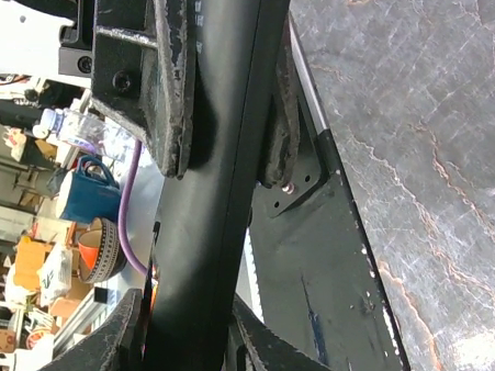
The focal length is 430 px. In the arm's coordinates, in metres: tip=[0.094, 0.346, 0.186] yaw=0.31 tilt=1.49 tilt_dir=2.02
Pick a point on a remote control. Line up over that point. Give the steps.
Remote control: at (207, 221)
Spot straight below the gripper: (461, 361)
Gap right in the picture ≈ 0.053 m (as if seen from straight overhead; perspective puts the point's pixel left of the landing spot)
Gap up in the picture ≈ -0.008 m (as if seen from straight overhead; perspective puts the point's pixel above the landing spot)
Picture right, in the arm's axes = (cos(yaw), sin(yaw)) = (cos(0.31), sin(0.31)) = (0.952, 0.305)
Picture up, in the arm's axes = (-sin(yaw), cos(yaw)) = (-0.305, 0.952)
Move = gap right · picture right + gap up · picture up = 0.053 · (0.952, 0.305) + (-0.008) · (-0.305, 0.952) = (0.053, 0.009) m
Target = tip + move = (0.094, 0.346) + (0.053, 0.009) = (0.147, 0.355) m
Length of the move = √(0.053² + 0.009²) = 0.054 m
Lined up to begin with (within 0.02 m)? 0.054 ≥ 0.02, so no
